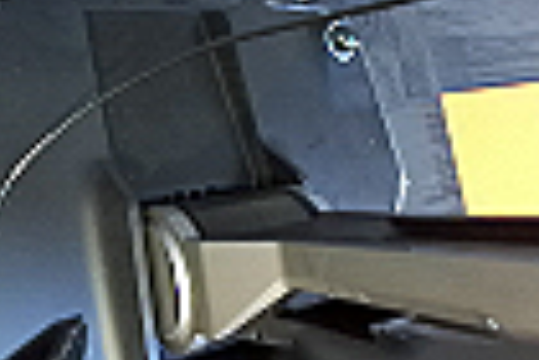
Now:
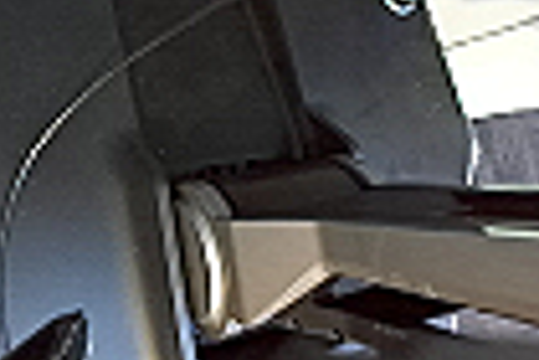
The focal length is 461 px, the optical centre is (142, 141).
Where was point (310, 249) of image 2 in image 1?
[272, 267]
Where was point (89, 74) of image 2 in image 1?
[67, 105]
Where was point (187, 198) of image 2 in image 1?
[156, 220]
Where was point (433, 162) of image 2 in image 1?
[368, 191]
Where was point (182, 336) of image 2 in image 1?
[150, 354]
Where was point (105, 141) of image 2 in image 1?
[79, 167]
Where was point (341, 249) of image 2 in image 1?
[299, 267]
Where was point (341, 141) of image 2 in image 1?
[291, 171]
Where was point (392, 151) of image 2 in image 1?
[335, 182]
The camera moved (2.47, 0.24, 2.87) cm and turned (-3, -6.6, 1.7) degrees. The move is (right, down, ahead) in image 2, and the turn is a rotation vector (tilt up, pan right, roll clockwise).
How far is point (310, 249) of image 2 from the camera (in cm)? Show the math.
Match in image 1: (272, 267)
Lens distortion: small
Corrected for the turn = (272, 267) rotated by (3, 6.6, -1.7) degrees = (333, 241)
Parallax in x = 333 − 310 = 23 px
Pixels from centre = 333 − 142 = 191 px
Depth = (focal length × move right − pixels from centre × move ahead) / parallax = (461 × 2.47 − 191 × 2.87) / 23 = (1138.67 − 548.17) / 23 = 590.5 / 23 = 25.7 cm
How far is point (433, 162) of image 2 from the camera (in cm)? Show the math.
Match in image 1: (368, 191)
Lens distortion: small
Corrected for the turn = (368, 191) rotated by (3, 6.6, -1.7) degrees = (438, 161)
Parallax in x = 438 − 433 = 5 px, too small to triangulate
Depth ≈ 52.4 cm
